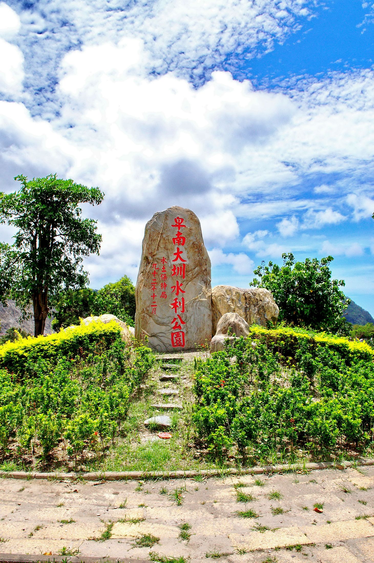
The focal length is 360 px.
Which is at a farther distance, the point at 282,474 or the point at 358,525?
the point at 282,474

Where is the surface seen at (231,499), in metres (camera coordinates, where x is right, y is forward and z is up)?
(0.40, 3.32, -2.00)

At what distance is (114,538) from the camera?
9.21ft

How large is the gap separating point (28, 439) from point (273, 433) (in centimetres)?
280

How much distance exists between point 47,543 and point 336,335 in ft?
28.8

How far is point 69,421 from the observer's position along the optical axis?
4.23 m

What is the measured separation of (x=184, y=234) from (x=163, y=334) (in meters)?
2.66

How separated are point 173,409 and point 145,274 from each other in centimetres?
465

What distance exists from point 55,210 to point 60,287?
296 cm

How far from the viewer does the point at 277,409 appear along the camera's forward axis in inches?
177

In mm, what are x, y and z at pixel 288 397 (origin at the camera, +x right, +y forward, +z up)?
(1303, 4625, -1481)

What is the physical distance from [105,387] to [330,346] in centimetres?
471

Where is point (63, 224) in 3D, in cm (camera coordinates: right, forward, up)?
(-482, 1412, 222)

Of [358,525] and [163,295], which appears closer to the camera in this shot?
[358,525]

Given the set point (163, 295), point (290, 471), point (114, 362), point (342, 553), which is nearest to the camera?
point (342, 553)

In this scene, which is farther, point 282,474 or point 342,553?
point 282,474

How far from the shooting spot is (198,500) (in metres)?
3.31

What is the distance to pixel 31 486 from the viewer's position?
3.65 m

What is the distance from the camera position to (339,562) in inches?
101

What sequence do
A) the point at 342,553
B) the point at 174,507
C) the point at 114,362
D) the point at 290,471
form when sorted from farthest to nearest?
1. the point at 114,362
2. the point at 290,471
3. the point at 174,507
4. the point at 342,553

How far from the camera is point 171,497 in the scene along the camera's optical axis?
133 inches

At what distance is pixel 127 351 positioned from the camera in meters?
7.67

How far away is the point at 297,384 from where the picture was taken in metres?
5.88
